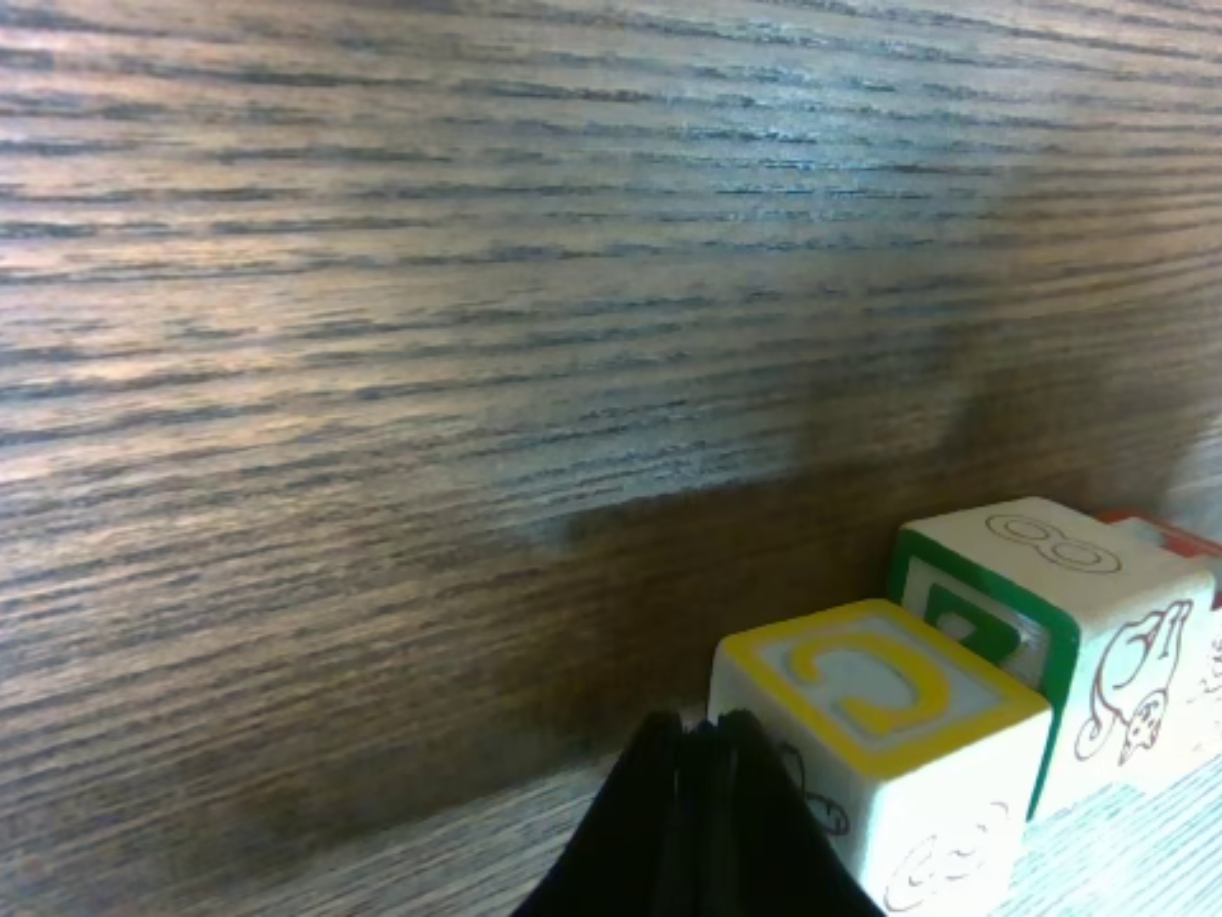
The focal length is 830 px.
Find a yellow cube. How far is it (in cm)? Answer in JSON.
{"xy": [882, 739], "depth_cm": 8.3}
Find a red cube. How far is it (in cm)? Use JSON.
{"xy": [1218, 625], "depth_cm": 11.2}
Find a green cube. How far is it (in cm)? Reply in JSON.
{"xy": [1039, 599], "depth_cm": 9.7}
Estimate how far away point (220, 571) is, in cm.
7.0
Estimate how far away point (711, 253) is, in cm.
8.7
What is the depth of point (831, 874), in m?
0.059
